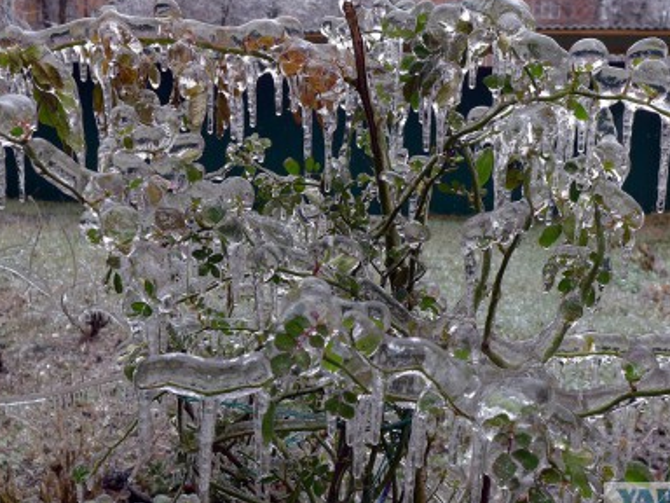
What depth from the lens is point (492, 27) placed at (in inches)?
47.1

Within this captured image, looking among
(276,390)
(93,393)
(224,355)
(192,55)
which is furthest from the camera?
(93,393)

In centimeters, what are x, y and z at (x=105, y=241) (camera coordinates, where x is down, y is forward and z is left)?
(-1, 125, 30)

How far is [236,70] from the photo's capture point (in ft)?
4.81

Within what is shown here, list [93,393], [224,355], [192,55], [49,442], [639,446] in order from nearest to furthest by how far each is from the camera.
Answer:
1. [192,55]
2. [224,355]
3. [639,446]
4. [49,442]
5. [93,393]

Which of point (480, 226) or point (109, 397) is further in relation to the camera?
point (109, 397)

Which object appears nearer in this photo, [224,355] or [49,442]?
[224,355]

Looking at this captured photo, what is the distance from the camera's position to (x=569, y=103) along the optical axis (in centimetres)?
114

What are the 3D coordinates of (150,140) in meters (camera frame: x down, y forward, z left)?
(-0.14, 1.24, 0.24)

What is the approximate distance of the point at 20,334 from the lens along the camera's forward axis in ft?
18.3

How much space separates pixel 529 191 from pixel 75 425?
2.73 meters

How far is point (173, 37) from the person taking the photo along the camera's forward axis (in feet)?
4.45

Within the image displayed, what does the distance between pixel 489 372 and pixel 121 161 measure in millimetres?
504

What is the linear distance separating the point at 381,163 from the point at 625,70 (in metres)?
0.37

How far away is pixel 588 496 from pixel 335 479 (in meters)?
0.63

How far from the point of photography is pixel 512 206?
4.07ft

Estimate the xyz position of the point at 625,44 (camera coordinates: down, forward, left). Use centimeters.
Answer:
(-240, 1120, -337)

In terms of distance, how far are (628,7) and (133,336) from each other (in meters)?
28.0

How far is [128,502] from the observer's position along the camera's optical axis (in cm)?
293

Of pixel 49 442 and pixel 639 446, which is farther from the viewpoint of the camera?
pixel 49 442

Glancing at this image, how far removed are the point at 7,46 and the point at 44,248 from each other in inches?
279

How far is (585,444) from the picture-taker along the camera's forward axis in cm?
101

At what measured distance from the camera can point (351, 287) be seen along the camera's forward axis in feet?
4.05
